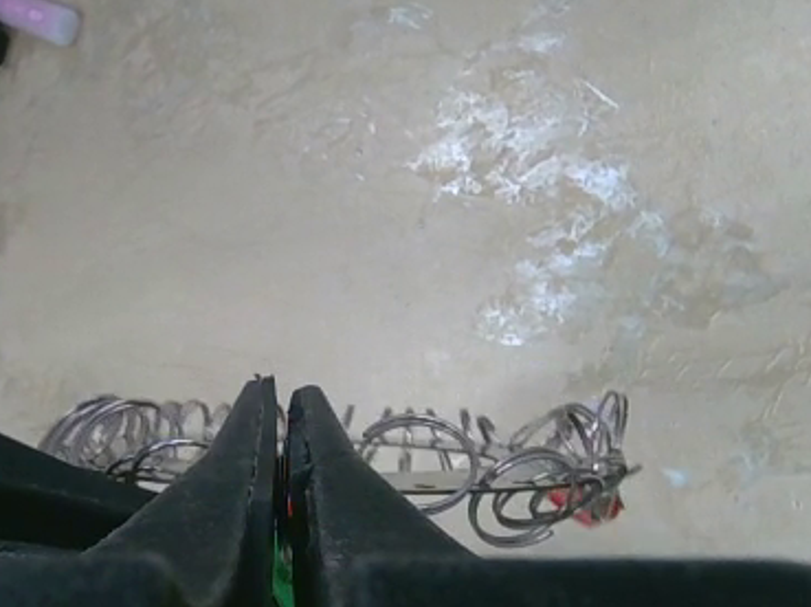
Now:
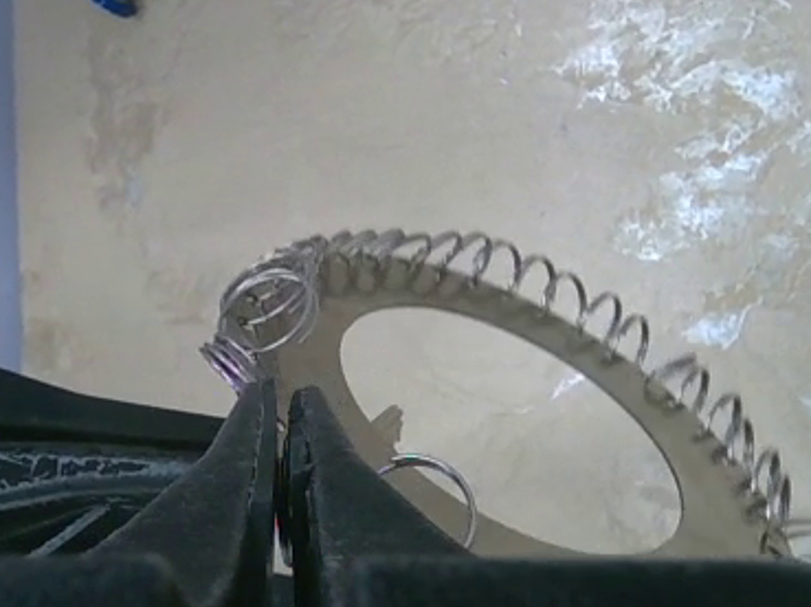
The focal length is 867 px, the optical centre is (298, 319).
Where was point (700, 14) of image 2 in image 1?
[539, 113]
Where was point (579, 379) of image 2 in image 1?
[461, 462]
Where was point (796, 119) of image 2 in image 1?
[633, 209]
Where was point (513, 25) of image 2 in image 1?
[366, 124]
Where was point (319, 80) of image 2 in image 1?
[178, 178]
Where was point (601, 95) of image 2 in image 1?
[454, 189]
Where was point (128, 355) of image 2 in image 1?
out of view
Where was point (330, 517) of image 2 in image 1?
on the gripper
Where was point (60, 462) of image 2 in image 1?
moved
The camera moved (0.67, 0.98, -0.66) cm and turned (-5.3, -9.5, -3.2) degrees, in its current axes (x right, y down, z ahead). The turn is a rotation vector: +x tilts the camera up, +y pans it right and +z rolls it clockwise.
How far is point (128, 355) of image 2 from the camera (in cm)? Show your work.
In image 1: out of view, so can't triangulate
Depth ≈ 63.7 cm
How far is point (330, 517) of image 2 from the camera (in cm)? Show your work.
In image 1: it moves with the camera, so can't triangulate
Depth ≈ 8.9 cm
